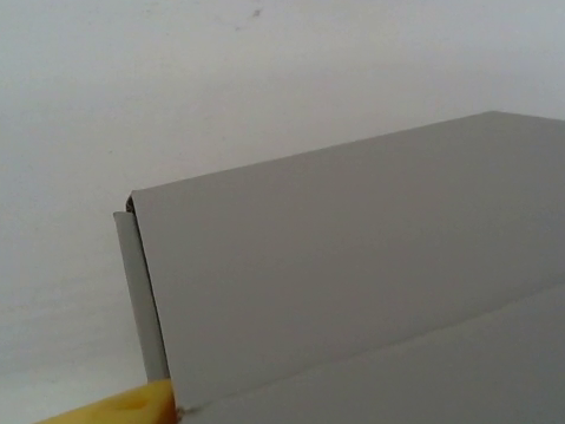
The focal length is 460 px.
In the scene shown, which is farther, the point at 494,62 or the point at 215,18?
the point at 494,62

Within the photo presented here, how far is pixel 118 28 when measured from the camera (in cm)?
18.7

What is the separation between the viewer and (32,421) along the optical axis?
5.90 inches

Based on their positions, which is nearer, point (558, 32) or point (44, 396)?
point (44, 396)

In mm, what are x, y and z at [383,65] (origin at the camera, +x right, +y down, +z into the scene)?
(45, -65, 207)

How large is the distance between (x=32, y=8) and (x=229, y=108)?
84 millimetres

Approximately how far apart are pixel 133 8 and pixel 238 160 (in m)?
0.075

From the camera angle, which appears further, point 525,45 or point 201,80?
point 525,45

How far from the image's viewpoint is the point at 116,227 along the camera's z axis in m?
0.169

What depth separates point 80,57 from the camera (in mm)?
181

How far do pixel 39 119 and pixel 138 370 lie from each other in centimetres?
9.8

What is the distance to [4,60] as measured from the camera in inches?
6.89

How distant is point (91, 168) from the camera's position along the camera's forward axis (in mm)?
172

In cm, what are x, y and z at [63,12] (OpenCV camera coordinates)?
(-8.6, -7.8, 18.4)

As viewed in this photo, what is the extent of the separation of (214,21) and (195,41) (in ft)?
0.041

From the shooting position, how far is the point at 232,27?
0.645ft

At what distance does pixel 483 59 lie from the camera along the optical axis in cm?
21.9
